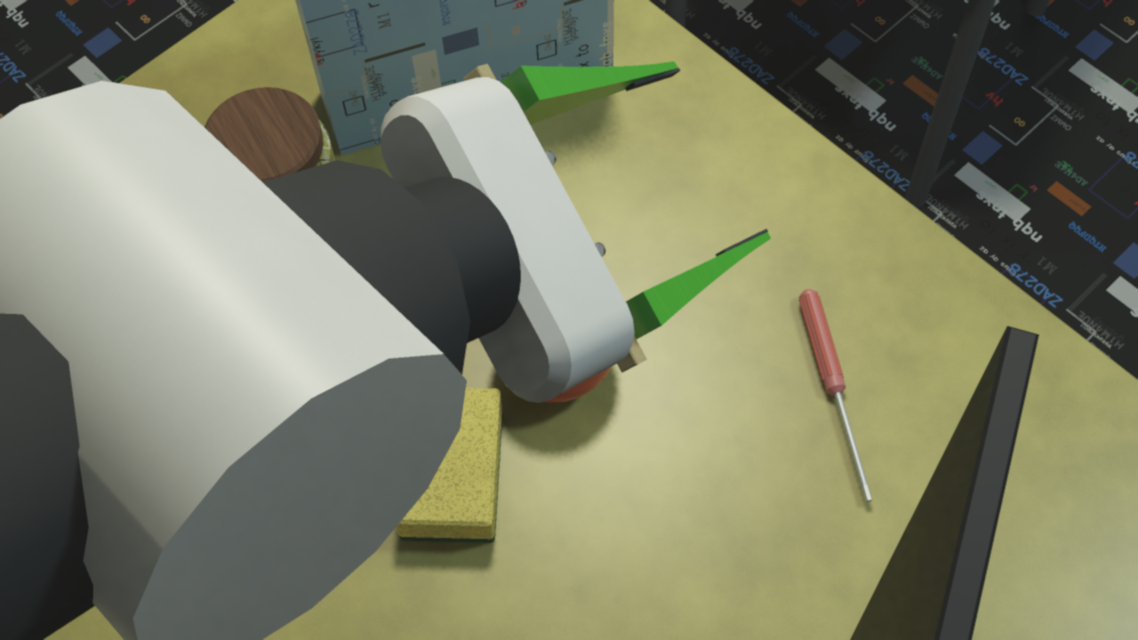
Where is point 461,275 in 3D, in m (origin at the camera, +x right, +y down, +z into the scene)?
(-0.031, -0.013, 0.432)

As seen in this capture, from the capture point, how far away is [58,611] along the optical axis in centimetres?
34.4

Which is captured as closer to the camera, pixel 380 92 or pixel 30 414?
pixel 30 414

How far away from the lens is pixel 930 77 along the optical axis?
83.03 inches

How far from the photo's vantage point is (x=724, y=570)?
34.54 inches

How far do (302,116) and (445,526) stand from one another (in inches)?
9.73

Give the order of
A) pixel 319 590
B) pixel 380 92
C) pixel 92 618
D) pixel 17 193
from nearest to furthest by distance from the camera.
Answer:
pixel 17 193 → pixel 319 590 → pixel 92 618 → pixel 380 92

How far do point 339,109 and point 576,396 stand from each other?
0.821 feet

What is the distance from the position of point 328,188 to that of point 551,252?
3.55 inches

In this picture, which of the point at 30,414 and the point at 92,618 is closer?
the point at 30,414

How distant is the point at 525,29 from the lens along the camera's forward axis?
97.3 cm

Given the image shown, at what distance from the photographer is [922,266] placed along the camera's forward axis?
0.971m

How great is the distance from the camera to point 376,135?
1.015 meters

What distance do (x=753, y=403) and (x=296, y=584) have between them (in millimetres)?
569

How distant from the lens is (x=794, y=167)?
1009mm

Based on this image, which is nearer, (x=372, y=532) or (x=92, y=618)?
(x=372, y=532)

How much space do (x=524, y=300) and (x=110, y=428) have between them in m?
0.158

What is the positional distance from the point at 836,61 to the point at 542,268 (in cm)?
173.9

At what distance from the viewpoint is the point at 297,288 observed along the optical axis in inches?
13.74

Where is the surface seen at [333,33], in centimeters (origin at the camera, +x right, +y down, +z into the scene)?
(-14.2, -17.4, 91.4)

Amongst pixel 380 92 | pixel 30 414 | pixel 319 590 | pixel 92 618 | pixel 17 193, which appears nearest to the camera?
pixel 30 414

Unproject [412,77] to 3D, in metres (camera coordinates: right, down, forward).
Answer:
(-0.101, -0.157, 0.976)

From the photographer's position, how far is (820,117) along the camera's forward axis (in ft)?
6.825
